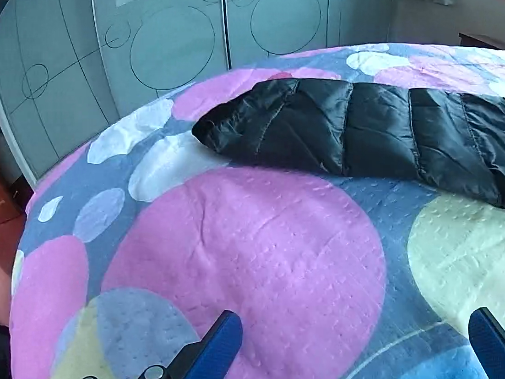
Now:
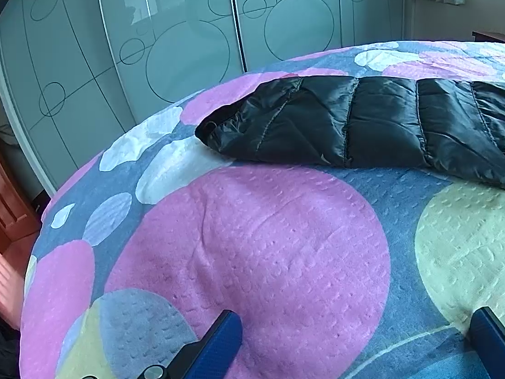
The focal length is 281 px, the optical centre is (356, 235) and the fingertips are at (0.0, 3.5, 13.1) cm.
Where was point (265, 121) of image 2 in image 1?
[262, 123]
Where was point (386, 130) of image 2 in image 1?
[382, 142]
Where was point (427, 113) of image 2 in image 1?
[420, 126]
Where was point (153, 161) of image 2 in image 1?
[145, 156]
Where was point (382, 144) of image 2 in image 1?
[378, 155]
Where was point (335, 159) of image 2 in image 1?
[334, 168]
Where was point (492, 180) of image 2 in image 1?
[478, 195]
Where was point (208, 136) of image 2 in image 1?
[206, 135]
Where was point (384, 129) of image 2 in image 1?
[380, 141]
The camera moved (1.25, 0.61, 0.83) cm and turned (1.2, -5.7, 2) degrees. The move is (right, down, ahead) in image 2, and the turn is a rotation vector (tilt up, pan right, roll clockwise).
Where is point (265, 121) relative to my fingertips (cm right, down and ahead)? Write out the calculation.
Match in image 1: (262, 123)
Lens distortion: large, but it has little effect on this depth
Corrected for the turn = (262, 123) rotated by (-1.2, 5.7, -2) degrees = (289, 136)
Shift in x = 289 - 265 = 24 px
Pixels from centre = 289 - 356 = -67 px
Depth = (focal length * move right - pixels from centre * move ahead) / shift = (281 * 1.25 - (-67) * 0.83) / 24 = (351.25 - (-55.61)) / 24 = 406.86 / 24 = 17.0 cm
Right of the camera ≈ -6.1 cm
Down from the camera ≈ -7.7 cm
Offset = (right, down, depth) - fingertips = (-6.1, -7.7, 17.0) - (0.0, 3.5, 13.1) = (-6.1, -11.2, 3.9) cm
Between the fingers? no
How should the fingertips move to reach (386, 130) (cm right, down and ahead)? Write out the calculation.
Match in image 1: (382, 142)
Lens distortion: small
Corrected for the turn = (382, 142) rotated by (-1.2, 5.7, -2) degrees = (407, 146)
Shift in x = 407 - 386 = 21 px
Pixels from centre = 407 - 356 = 51 px
Depth = (focal length * move right - pixels from centre * move ahead) / shift = (281 * 1.25 - 51 * 0.83) / 21 = (351.25 - 42.33) / 21 = 308.92 / 21 = 14.7 cm
Right of the camera ≈ 1.7 cm
Down from the camera ≈ -5.8 cm
Offset = (right, down, depth) - fingertips = (1.7, -5.8, 14.7) - (0.0, 3.5, 13.1) = (1.7, -9.3, 1.6) cm
Between the fingers? no
